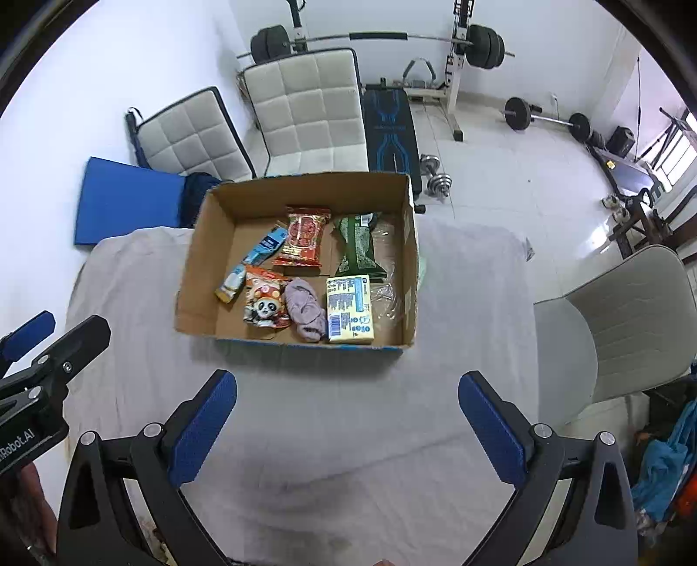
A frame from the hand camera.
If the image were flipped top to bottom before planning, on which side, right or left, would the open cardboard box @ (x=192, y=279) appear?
left
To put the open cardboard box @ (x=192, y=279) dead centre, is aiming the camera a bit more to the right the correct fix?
no
